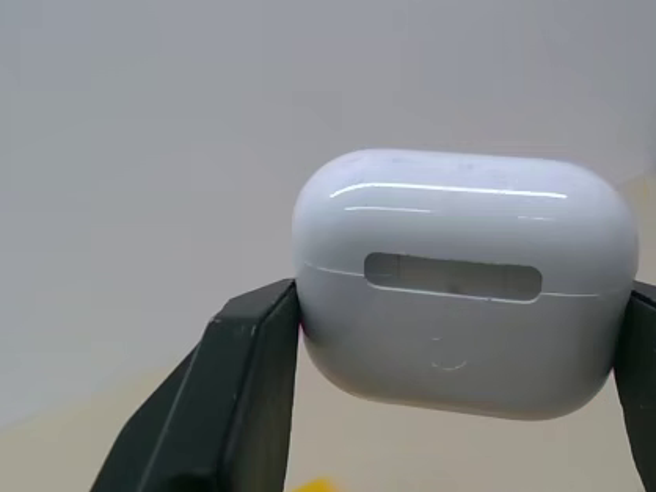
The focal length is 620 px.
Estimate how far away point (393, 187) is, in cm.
8.6
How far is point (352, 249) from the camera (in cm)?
8.7
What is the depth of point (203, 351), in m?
0.07
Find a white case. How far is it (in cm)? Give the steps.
Location: (462, 282)
Edge pixels: (298, 273), (628, 295)
Apparent size = sqrt((628 - 298)**2 + (295 - 273)**2) = 331 px
Physical size ~ 4.7 cm
Distance from the camera = focal length * physical size / apparent size = 620 * 4.7 / 331 = 8.8 cm
